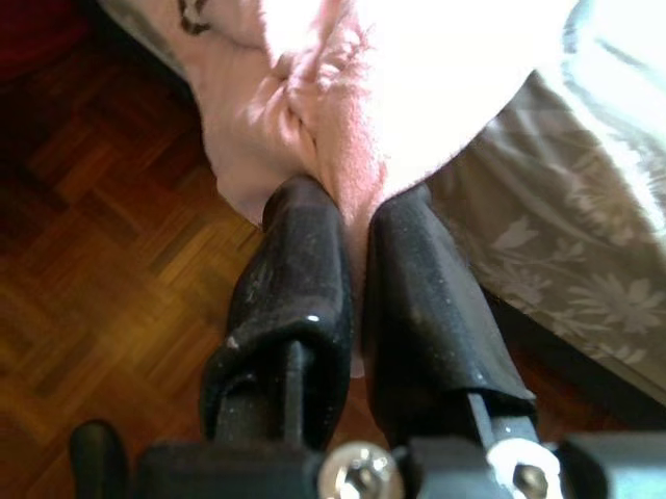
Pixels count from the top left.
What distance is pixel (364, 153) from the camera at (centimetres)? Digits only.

7.0

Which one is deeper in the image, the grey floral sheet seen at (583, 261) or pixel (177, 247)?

pixel (177, 247)

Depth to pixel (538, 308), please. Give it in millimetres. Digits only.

501

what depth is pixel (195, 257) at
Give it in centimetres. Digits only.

74.7

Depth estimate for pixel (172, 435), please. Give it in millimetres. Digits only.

653

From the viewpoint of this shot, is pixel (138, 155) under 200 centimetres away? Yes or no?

yes

